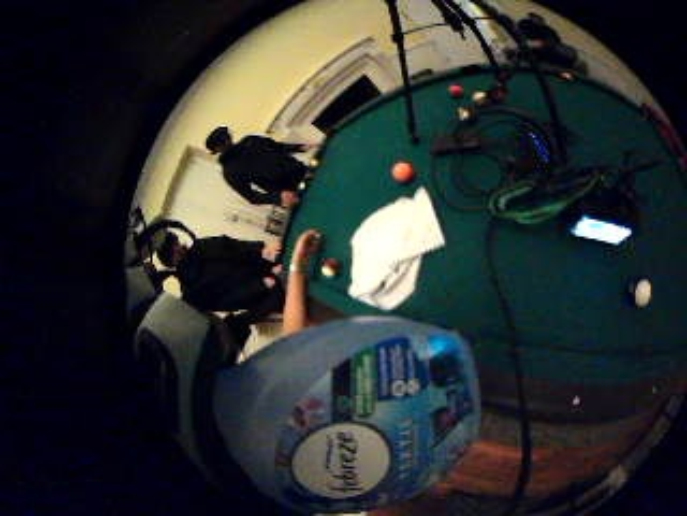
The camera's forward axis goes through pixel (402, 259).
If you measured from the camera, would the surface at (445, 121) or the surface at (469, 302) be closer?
the surface at (469, 302)

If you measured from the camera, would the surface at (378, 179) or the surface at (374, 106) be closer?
the surface at (378, 179)

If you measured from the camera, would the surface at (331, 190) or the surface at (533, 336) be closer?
the surface at (533, 336)

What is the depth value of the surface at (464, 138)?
approx. 0.372 m

